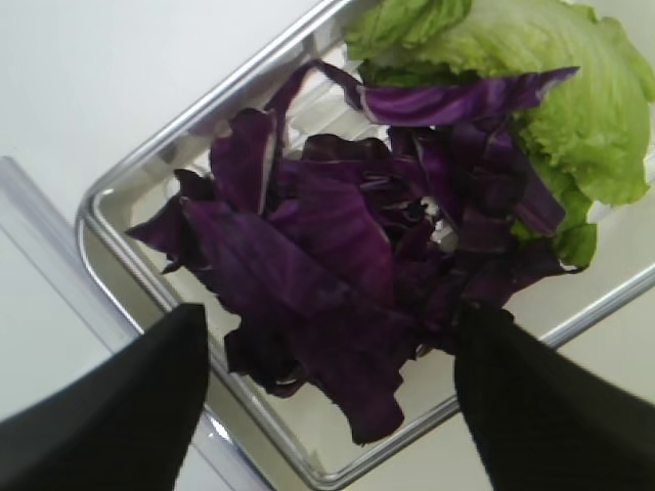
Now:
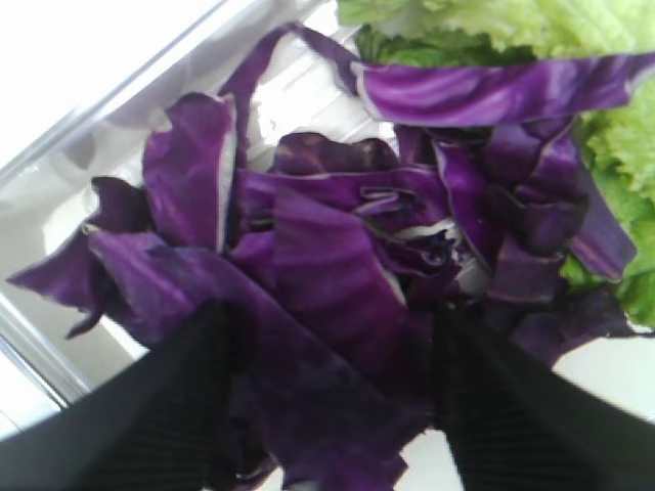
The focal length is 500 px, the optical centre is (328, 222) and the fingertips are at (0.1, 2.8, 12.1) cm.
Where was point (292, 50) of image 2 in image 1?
[315, 79]
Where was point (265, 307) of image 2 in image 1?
[291, 252]
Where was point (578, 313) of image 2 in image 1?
[523, 258]
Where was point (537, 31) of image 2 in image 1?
[480, 60]
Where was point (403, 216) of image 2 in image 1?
[395, 194]
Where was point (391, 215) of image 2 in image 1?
[386, 192]
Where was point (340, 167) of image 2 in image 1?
[348, 157]
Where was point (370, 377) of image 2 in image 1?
[368, 295]
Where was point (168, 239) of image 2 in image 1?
[231, 206]
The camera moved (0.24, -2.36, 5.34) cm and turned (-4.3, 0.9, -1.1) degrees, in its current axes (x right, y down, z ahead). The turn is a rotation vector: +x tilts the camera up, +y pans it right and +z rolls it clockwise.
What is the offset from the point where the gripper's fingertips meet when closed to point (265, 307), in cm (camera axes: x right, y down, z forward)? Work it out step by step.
Match in image 1: (291, 252)
Lens distortion: small
Without the rotation = (291, 252) rotated by (4.3, -0.9, 1.1) degrees = (283, 214)
Parallax in y = 214 - 307 = -93 px
Pixels from centre = 214 - 222 = -8 px
Depth = (focal length × move down - pixels from centre × move ahead) / parallax = (500 × (-2.36) - (-8) × 5.34) / (-93) = (-1180 - (-42.72)) / (-93) = -1137.28 / (-93) = 12.2 cm
Right of the camera = (x - centre x) × depth / focal length = (265 - 328) × 12.2 / 500 = -1.5 cm
Down from the camera = (y - centre y) × depth / focal length = (307 - 222) × 12.2 / 500 = 2.1 cm
From the fingertips = (right, down, depth) - fingertips = (-1.5, 2.1, 12.2) - (0.1, 2.8, 12.1) = (-1.6, -0.7, 0.1) cm
Between the fingers? yes
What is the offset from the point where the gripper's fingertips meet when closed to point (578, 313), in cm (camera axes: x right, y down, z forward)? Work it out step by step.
Match in image 1: (523, 258)
Lens distortion: small
Without the rotation = (523, 258) rotated by (4.3, -0.9, 1.1) degrees = (513, 224)
Parallax in y = 224 - 313 = -89 px
Pixels from centre = 224 - 222 = 2 px
Depth = (focal length × move down - pixels from centre × move ahead) / parallax = (500 × (-2.36) - 2 × 5.34) / (-89) = (-1180 - 10.68) / (-89) = -1190.68 / (-89) = 13.4 cm
Right of the camera = (x - centre x) × depth / focal length = (578 - 328) × 13.4 / 500 = 6.7 cm
Down from the camera = (y - centre y) × depth / focal length = (313 - 222) × 13.4 / 500 = 2.4 cm
From the fingertips = (right, down, depth) - fingertips = (6.7, 2.4, 13.4) - (0.1, 2.8, 12.1) = (6.6, -0.4, 1.3) cm
Between the fingers? no
